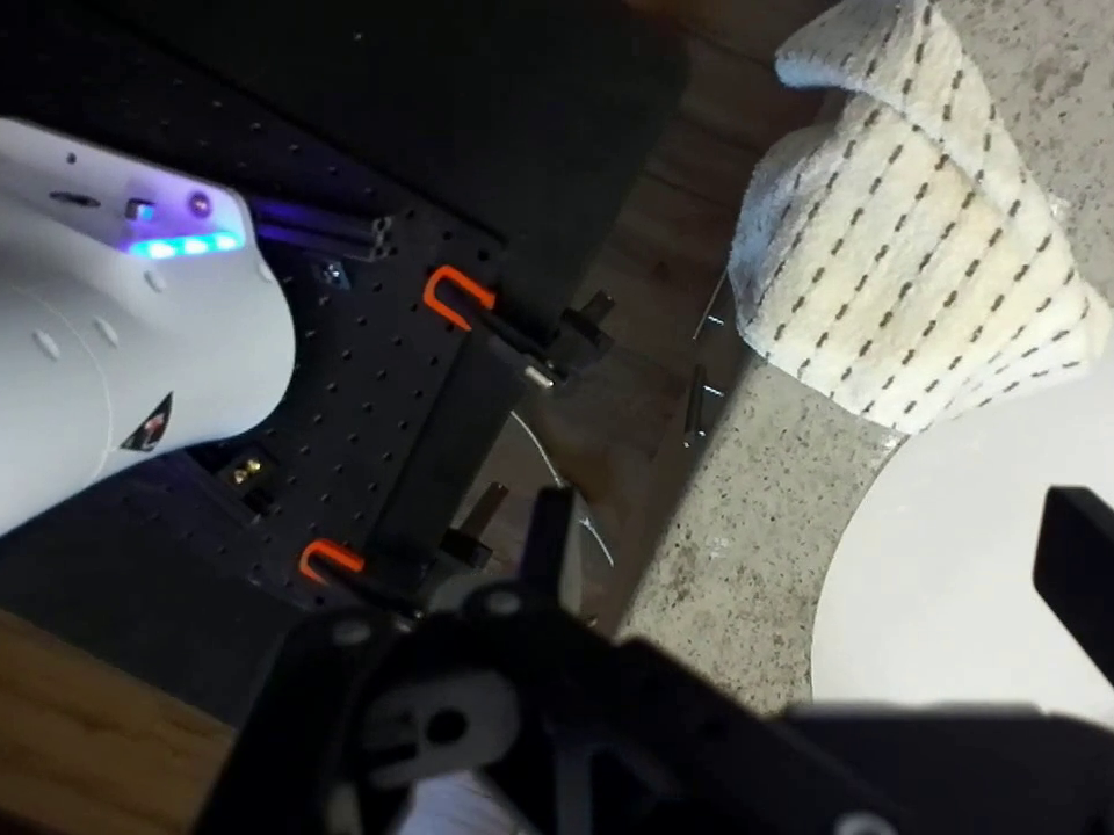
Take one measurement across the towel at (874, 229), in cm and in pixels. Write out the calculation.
Physical size ≈ 23.8 cm
Edge pixels: (777, 53), (972, 407)
Size in pixels = sqrt((972 - 777)^2 + (407 - 53)^2) = 404 px
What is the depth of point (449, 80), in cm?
49.3
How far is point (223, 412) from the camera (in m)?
0.481
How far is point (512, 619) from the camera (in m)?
0.111
